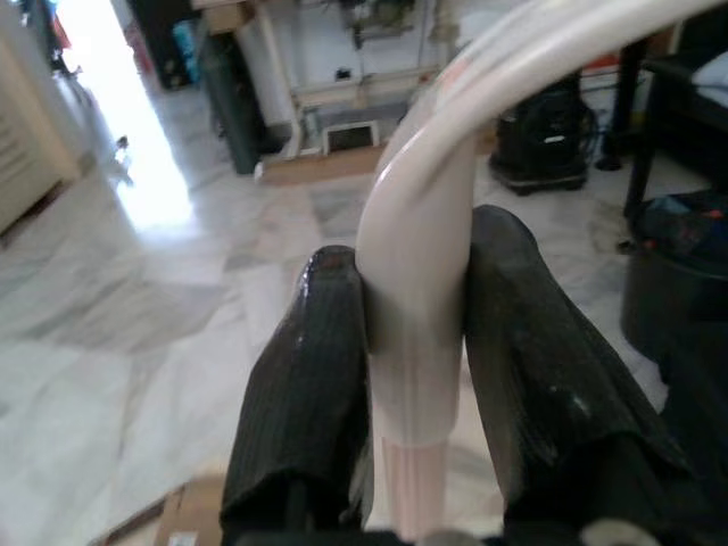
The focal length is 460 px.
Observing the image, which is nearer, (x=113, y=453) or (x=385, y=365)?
(x=385, y=365)

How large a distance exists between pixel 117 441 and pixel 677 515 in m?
1.156

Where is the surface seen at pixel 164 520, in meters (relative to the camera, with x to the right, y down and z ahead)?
(-0.360, 0.460, 0.828)

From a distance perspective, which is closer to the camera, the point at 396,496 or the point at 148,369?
the point at 396,496

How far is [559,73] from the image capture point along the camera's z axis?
0.081 m

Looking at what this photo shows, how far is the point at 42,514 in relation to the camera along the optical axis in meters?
0.896

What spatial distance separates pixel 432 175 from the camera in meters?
0.069

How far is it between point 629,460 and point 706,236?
3.335 ft

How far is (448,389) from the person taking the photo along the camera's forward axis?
0.339ft

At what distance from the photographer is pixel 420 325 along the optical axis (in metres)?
0.084

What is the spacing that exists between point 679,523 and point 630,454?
36 mm

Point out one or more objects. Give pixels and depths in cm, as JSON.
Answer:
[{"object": "dustpan handle", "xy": [414, 317], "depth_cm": 8.2}]

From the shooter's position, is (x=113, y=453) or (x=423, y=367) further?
(x=113, y=453)

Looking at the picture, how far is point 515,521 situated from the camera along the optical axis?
8.4 centimetres

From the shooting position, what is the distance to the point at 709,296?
0.836 metres

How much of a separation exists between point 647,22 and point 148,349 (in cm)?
133.8

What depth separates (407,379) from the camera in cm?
9.5

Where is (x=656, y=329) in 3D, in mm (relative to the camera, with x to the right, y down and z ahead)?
(597, 130, 937)
